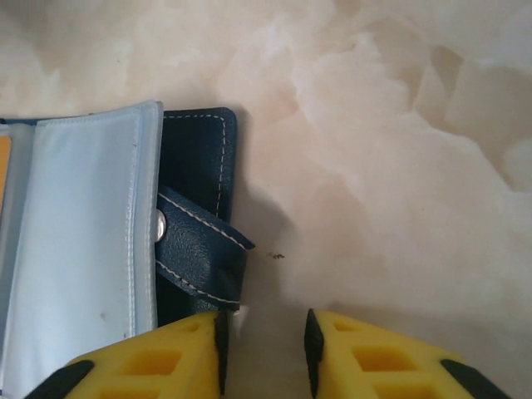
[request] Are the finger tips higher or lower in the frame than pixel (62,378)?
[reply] In the frame, the finger tips appear higher than pixel (62,378).
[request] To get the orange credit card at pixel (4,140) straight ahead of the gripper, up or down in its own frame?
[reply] It's up in the gripper's frame.
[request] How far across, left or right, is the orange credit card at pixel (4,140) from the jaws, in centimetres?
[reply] Estimate: 9.6 cm left.
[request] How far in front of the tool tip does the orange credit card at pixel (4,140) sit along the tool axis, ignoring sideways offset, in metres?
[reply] 0.048 m from the fingertips.
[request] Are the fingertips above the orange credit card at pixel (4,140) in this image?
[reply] No.
